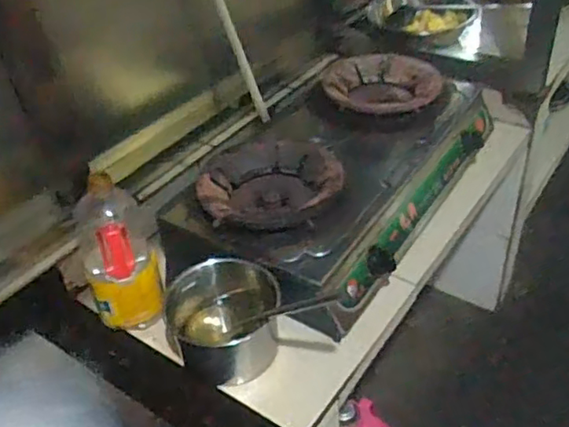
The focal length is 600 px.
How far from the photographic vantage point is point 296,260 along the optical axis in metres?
0.976

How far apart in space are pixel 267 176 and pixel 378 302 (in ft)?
0.993

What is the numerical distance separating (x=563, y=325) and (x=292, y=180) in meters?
1.089

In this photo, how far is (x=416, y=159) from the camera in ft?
3.559

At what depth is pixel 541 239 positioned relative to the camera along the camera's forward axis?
168.9 centimetres

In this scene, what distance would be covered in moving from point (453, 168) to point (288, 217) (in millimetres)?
408

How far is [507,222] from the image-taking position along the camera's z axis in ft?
5.337

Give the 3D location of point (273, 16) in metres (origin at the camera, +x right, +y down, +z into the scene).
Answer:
(-0.027, -0.501, 1.518)

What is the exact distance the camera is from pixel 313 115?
4.347 ft

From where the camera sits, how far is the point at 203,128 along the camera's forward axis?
53.62 inches

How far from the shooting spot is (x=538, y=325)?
5.465ft

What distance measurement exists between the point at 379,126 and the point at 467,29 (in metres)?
0.512

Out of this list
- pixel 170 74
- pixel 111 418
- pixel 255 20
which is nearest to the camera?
pixel 111 418

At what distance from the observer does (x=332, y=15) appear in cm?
152.6

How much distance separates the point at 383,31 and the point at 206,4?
0.637 meters

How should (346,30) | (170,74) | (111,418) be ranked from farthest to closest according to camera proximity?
(346,30)
(170,74)
(111,418)

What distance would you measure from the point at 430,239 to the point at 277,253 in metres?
0.308

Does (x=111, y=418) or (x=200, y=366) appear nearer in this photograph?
(x=111, y=418)

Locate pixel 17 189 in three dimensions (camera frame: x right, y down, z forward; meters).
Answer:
(-0.459, -0.041, 1.031)

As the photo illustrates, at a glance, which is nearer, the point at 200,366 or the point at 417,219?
the point at 200,366

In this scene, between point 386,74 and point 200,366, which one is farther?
point 386,74

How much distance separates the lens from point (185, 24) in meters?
1.218

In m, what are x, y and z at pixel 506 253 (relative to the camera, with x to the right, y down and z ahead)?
(0.620, 0.113, 1.674)
